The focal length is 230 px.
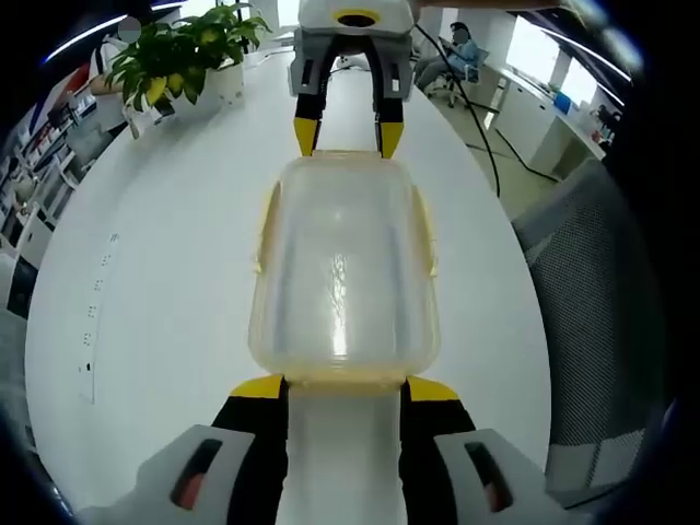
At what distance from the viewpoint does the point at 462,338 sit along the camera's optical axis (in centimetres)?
18.9

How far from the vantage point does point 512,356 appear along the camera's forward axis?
0.180 meters

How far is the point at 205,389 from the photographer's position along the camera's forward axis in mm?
159

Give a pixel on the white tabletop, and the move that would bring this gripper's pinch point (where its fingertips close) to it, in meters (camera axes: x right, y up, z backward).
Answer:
(164,263), offset (-0.214, 0.060, -0.089)

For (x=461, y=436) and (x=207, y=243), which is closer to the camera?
(x=461, y=436)

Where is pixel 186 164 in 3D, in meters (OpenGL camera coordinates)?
(-0.276, 0.184, -0.298)

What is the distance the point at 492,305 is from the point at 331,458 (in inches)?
8.23

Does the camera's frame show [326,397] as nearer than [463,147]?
Yes

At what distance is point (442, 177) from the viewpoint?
11.28 inches

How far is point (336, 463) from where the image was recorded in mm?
139

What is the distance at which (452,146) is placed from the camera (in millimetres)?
334

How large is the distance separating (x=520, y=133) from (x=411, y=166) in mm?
2796

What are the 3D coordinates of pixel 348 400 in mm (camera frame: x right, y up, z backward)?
(1, -103, -165)

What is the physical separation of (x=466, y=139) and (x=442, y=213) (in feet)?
7.560

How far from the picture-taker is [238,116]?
14.57 inches

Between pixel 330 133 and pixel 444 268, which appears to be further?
pixel 330 133

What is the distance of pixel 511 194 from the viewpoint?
155.4cm

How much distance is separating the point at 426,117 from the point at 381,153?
31.4 cm
